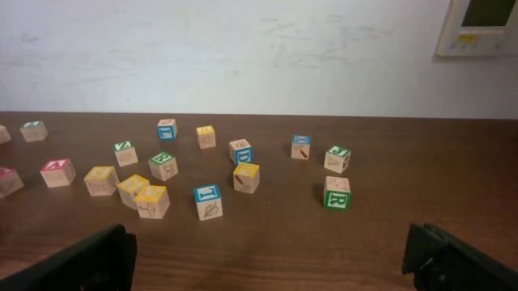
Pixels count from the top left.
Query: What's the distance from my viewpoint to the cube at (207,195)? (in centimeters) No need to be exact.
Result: 33 cm.
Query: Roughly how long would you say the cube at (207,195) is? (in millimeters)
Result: 40 mm.
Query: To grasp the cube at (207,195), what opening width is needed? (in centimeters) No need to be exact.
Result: 3 cm.
